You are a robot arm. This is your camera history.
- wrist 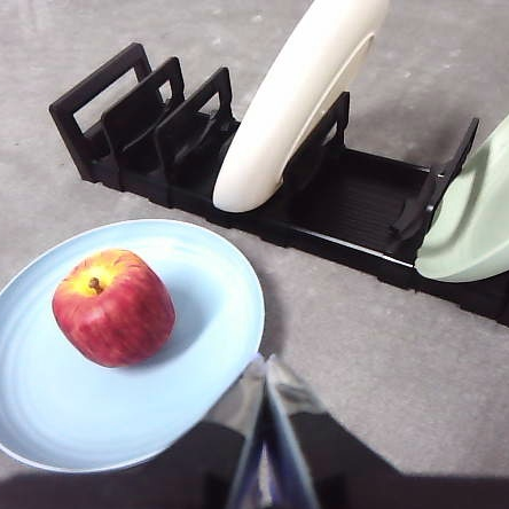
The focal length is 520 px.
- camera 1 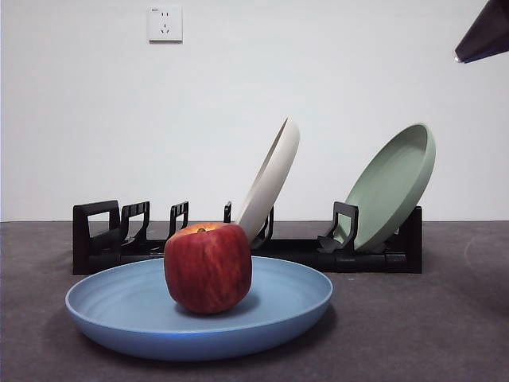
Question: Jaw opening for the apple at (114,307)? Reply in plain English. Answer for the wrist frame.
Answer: Around 0.064m across.

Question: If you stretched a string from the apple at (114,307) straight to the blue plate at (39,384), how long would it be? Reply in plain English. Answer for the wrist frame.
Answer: 0.095m

